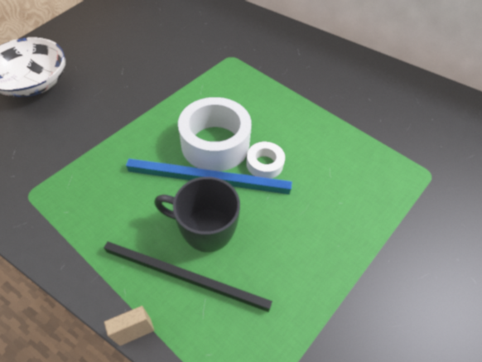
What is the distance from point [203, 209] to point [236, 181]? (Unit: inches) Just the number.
2.5

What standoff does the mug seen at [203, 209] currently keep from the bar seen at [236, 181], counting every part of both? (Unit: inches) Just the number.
1.5

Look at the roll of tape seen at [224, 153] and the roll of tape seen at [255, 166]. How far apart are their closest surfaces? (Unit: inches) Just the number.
0.2

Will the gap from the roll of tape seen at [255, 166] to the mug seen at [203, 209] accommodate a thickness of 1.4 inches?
Yes.

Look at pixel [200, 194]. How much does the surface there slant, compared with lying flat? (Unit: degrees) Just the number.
85

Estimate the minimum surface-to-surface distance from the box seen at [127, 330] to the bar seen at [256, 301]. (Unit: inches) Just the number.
2.2

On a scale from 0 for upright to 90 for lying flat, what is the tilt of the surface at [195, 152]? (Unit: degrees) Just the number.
0

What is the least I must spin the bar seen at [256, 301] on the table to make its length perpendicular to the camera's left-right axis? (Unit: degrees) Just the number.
74

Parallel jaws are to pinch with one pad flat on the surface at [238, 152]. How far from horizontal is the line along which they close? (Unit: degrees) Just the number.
0

